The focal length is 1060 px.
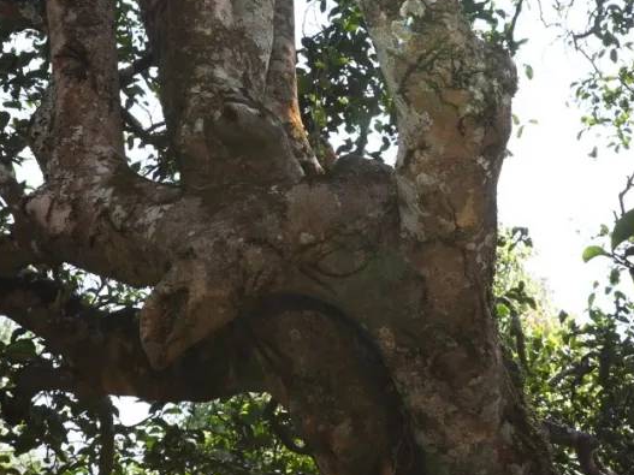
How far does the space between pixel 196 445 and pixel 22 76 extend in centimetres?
215

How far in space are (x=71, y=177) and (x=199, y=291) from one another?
72 cm

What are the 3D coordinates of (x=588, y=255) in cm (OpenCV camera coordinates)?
(60, 4, 232)

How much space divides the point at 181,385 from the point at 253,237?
0.67 metres

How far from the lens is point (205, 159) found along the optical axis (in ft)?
9.96

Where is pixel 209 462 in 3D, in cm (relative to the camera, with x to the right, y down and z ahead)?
(-47, 100, 475)

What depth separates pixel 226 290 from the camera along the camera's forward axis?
9.09 ft

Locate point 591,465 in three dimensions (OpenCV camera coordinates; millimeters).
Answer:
(1036, 862, 4023)

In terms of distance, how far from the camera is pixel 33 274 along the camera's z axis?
3.60 m

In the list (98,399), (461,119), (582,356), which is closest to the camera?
(461,119)

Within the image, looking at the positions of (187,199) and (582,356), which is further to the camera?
(582,356)

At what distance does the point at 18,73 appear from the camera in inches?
220

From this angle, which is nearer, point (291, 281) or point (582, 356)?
point (291, 281)

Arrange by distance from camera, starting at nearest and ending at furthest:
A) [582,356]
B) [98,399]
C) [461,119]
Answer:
[461,119] → [98,399] → [582,356]

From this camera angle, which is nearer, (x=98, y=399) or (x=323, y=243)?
(x=323, y=243)

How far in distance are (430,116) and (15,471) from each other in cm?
328

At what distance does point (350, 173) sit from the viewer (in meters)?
2.94

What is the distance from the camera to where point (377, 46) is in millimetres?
2673

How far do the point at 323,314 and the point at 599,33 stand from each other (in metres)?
3.90

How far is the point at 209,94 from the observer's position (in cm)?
316

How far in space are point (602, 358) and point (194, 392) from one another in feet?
7.89

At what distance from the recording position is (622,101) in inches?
288

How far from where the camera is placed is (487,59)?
8.50 feet
